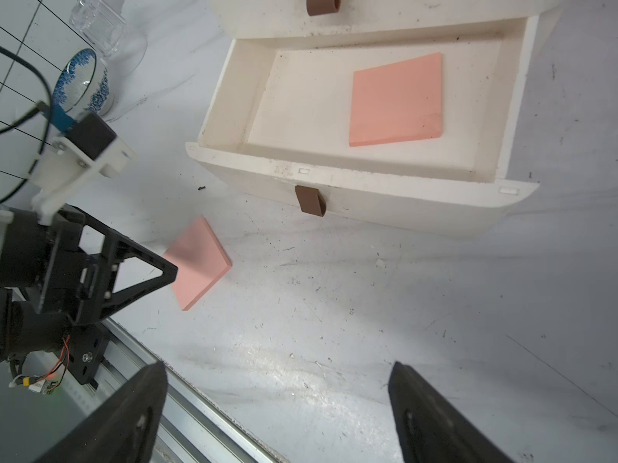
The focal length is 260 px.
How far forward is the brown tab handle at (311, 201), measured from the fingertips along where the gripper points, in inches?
Approx. 5.9 inches.
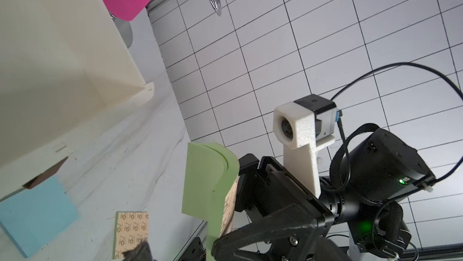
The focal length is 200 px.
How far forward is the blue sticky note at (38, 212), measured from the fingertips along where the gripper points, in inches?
Approx. 5.8 inches.
